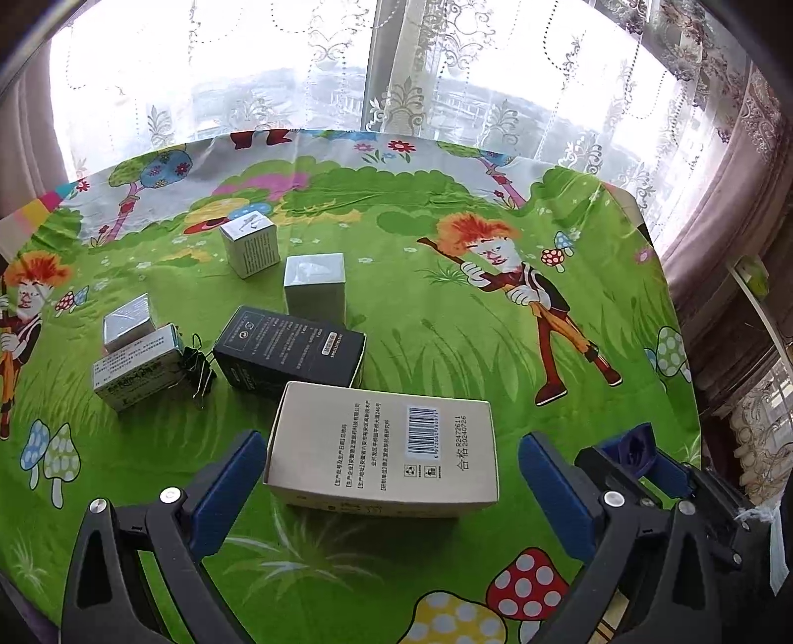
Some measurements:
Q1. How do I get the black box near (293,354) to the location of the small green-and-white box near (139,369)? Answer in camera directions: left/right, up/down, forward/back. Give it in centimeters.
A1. left 10.6 centimeters, then down 1.1 centimeters, then back 1.3 centimeters

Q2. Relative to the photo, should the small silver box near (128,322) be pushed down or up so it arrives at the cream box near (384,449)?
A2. down

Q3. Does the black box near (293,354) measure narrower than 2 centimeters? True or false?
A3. false

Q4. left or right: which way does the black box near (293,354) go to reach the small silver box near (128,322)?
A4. left

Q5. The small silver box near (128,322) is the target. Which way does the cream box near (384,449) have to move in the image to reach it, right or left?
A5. left

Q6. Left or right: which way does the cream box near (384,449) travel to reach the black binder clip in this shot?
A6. left

